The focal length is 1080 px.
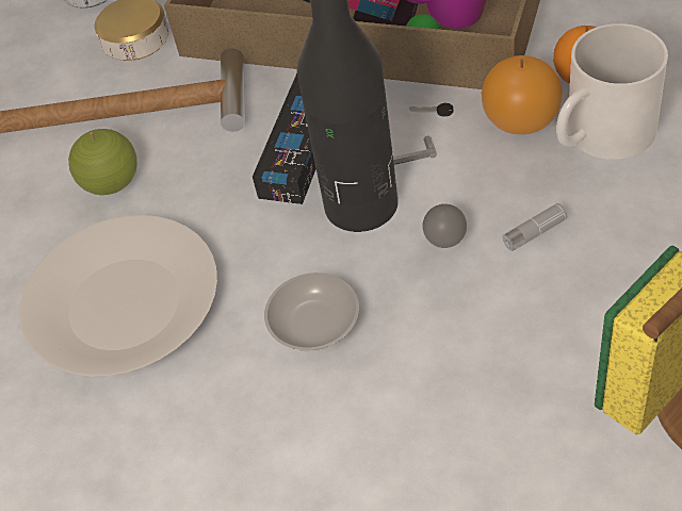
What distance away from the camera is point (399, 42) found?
3.837ft

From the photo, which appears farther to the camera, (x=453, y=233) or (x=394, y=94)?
(x=394, y=94)

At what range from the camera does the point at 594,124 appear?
3.522ft

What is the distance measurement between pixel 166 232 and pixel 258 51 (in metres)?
0.275

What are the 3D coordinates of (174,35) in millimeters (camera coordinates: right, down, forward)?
(-194, -257, 1262)

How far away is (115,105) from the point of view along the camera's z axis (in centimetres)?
121.3

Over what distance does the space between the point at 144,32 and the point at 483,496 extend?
27.21 inches

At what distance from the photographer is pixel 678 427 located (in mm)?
888

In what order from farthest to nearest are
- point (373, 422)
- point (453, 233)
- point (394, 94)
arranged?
1. point (394, 94)
2. point (453, 233)
3. point (373, 422)

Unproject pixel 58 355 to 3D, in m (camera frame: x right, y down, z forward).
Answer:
(-0.263, 0.093, 1.007)

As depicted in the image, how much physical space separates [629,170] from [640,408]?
464 millimetres

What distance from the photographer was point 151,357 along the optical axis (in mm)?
989

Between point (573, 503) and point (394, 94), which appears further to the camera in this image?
point (394, 94)

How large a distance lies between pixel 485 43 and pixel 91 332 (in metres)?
0.501

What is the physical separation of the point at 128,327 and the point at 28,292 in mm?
108

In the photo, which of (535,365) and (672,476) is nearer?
(672,476)

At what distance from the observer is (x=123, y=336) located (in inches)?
40.49

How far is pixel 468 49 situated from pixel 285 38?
0.689 feet

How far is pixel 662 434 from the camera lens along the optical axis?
2.957 feet

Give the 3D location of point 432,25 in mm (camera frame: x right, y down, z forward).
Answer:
(102, -258, 1209)

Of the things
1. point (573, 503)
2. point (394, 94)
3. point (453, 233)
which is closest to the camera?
point (573, 503)

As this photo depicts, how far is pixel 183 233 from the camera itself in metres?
1.078

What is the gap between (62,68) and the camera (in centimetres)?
129.9
